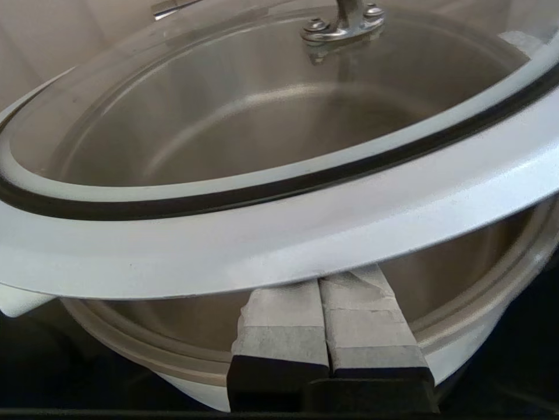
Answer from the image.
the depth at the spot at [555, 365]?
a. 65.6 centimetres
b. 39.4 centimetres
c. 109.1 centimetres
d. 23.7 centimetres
d
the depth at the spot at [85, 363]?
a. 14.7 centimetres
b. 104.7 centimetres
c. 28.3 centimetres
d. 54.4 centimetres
c
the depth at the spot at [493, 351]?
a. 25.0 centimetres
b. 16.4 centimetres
a
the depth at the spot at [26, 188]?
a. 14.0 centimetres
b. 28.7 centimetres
a
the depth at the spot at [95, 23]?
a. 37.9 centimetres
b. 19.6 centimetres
a
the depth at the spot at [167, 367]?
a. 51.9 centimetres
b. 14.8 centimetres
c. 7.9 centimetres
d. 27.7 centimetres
b
